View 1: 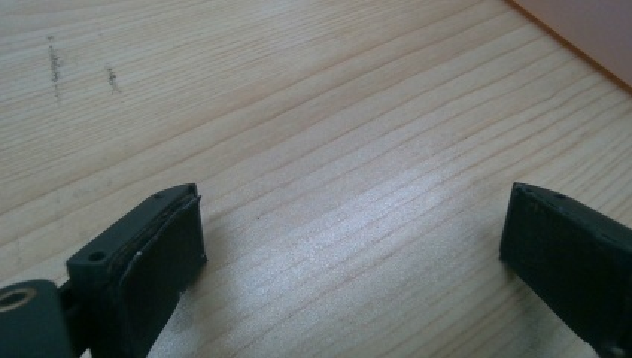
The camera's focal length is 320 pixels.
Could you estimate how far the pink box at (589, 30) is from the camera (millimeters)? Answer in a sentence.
The z-distance from the camera to the pink box at (589, 30) is 129 mm.
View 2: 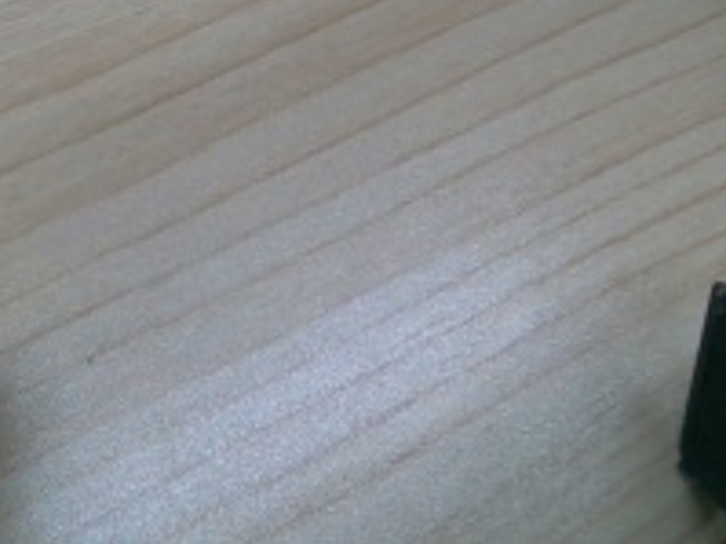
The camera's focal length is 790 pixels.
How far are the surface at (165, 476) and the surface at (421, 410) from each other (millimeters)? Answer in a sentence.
Measured point to point, the surface at (165, 476) and the surface at (421, 410) are 35 mm apart.
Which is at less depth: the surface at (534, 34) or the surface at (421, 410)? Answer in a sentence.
In this photo, of the surface at (534, 34) and the surface at (421, 410), the one closer to the camera is the surface at (421, 410).
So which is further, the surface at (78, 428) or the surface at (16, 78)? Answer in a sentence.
Of the surface at (78, 428) and the surface at (16, 78), the camera is farther from the surface at (16, 78).
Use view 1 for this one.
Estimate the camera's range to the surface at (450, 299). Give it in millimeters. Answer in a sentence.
The surface at (450, 299) has a depth from the camera of 98 mm.
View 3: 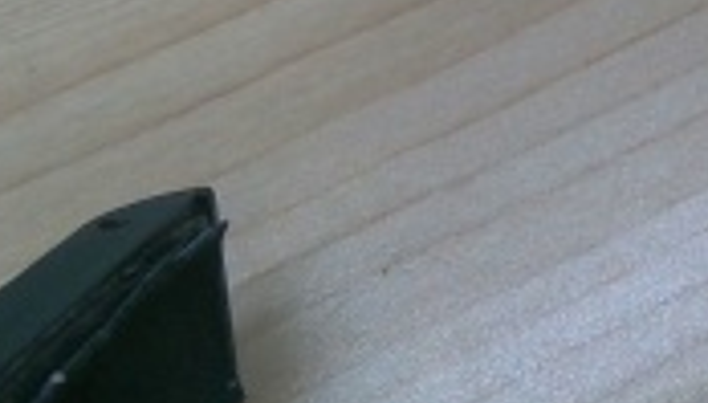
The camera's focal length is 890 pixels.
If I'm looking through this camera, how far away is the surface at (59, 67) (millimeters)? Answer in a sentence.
Looking through the camera, the surface at (59, 67) is about 134 mm away.
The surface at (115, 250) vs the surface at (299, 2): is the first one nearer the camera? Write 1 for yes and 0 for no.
1
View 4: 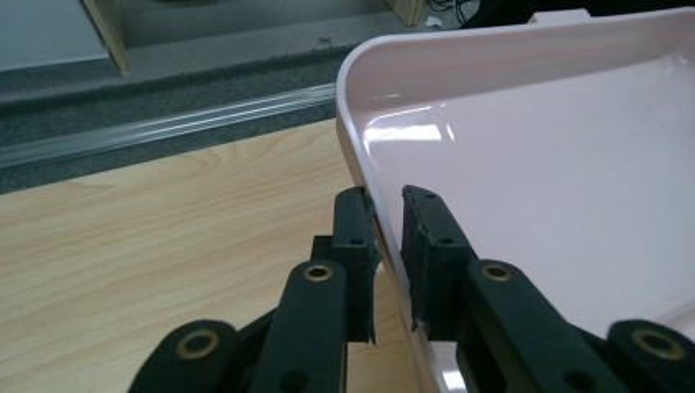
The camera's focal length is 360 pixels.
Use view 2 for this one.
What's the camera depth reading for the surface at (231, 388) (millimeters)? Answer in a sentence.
The image puts the surface at (231, 388) at a depth of 106 mm.
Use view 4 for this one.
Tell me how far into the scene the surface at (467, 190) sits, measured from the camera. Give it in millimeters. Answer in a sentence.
From where the picture was taken, the surface at (467, 190) is about 166 mm away.
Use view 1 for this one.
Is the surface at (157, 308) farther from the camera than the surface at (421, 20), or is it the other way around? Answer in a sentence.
Comparing how far the surface at (157, 308) and the surface at (421, 20) are from the camera, the farther is the surface at (421, 20).
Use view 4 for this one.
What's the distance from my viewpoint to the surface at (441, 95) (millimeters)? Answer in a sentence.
The distance from the camera to the surface at (441, 95) is 181 mm.
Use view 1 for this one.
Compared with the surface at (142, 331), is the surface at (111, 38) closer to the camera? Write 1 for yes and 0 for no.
0
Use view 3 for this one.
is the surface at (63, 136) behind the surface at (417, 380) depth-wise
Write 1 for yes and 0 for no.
1
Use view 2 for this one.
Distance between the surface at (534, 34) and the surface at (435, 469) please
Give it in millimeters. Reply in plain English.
Straight-line distance, the surface at (534, 34) to the surface at (435, 469): 76 mm.
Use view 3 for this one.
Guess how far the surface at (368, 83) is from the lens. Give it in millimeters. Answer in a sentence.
The distance between the camera and the surface at (368, 83) comes out to 123 mm.
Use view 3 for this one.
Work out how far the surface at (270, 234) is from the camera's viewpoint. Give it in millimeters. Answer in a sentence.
The distance from the camera to the surface at (270, 234) is 117 mm.
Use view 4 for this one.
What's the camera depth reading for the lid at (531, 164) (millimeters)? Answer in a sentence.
The camera depth at the lid at (531, 164) is 178 mm.
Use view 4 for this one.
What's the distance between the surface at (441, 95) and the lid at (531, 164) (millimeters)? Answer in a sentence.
Measured point to point, the surface at (441, 95) and the lid at (531, 164) are 57 mm apart.
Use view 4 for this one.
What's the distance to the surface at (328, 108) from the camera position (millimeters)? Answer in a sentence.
The surface at (328, 108) appears at a camera distance of 1217 mm.
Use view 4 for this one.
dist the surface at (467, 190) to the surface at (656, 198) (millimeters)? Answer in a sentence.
The distance separating the surface at (467, 190) and the surface at (656, 198) is roughly 102 mm.
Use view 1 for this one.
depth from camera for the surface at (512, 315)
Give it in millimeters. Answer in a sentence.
The estimated depth of the surface at (512, 315) from the camera is 96 mm.
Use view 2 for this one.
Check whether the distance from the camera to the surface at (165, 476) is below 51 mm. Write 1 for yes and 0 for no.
0
